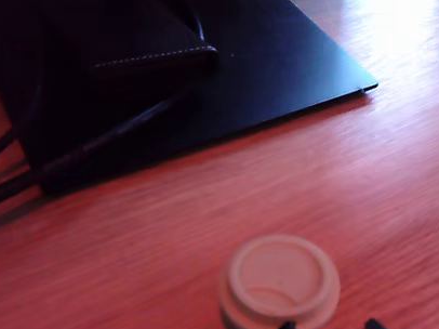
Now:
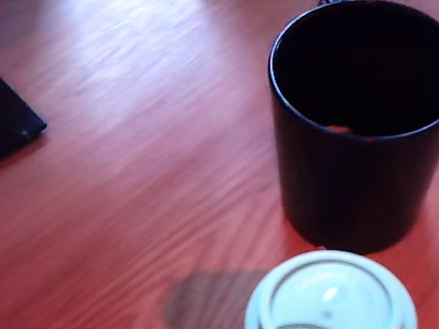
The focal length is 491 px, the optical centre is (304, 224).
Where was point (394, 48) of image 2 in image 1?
out of view
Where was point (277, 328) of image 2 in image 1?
moved
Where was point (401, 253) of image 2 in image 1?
out of view
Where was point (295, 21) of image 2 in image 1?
out of view
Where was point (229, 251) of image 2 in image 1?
out of view
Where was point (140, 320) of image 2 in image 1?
out of view
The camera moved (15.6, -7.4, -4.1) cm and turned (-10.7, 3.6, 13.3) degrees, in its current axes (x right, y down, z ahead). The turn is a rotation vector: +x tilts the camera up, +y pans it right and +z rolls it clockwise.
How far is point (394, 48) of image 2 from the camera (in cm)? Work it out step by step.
Same point in image 1: out of view, so can't triangulate
Depth ≈ 23.3 cm
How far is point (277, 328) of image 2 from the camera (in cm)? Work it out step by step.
Same point in image 1: it moved, so can't triangulate
Depth ≈ 9.6 cm
